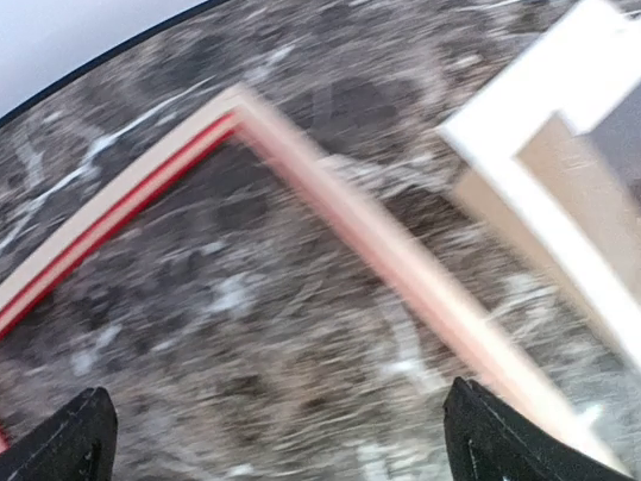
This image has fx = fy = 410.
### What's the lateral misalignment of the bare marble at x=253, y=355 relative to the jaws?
left by 14 mm

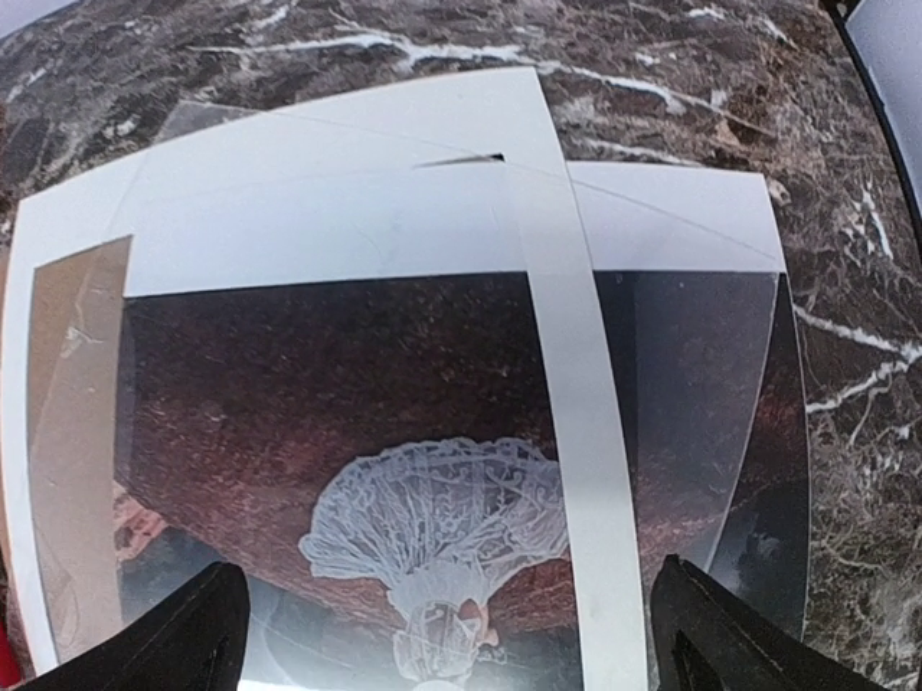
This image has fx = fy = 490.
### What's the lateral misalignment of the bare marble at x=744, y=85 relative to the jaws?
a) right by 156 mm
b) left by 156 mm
a

